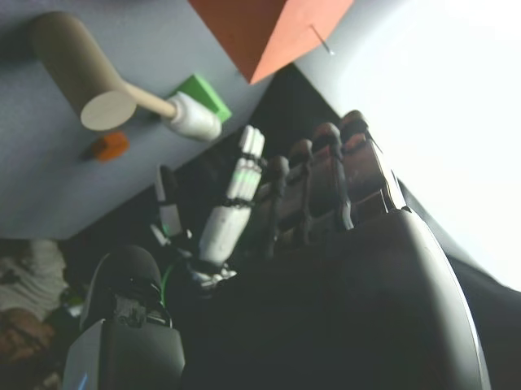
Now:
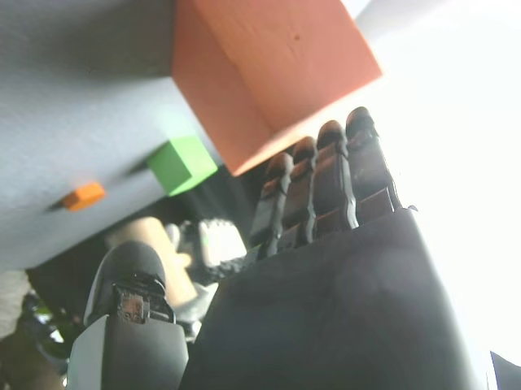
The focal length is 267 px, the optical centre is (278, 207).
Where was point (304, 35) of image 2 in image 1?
out of view
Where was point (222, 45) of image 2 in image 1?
out of view
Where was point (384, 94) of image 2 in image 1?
[393, 37]
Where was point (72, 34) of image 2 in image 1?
out of view
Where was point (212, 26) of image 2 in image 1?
out of view
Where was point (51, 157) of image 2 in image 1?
hidden
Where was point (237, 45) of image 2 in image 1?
out of view
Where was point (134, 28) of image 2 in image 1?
out of view
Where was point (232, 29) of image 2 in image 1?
out of view
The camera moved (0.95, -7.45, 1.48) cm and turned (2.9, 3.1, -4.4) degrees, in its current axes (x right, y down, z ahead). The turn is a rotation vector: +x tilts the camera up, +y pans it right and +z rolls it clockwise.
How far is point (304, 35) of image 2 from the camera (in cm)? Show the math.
Match in image 1: out of view, so can't triangulate
Depth ≈ 16.4 cm
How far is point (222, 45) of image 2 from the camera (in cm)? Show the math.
Match in image 1: out of view, so can't triangulate
Depth ≈ 14.4 cm
